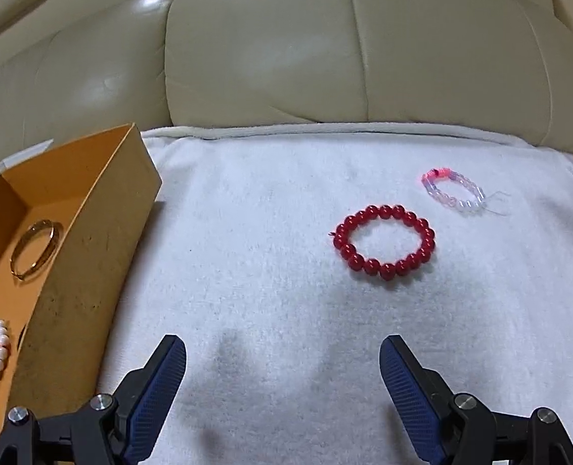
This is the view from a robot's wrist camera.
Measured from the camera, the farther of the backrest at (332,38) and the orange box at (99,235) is the backrest.
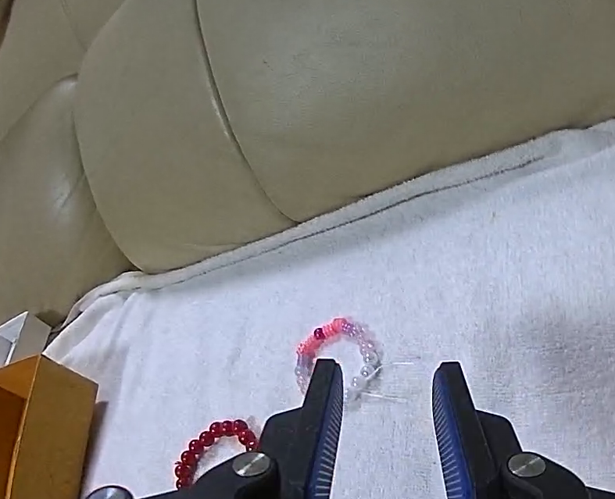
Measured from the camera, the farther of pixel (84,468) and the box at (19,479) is pixel (84,468).
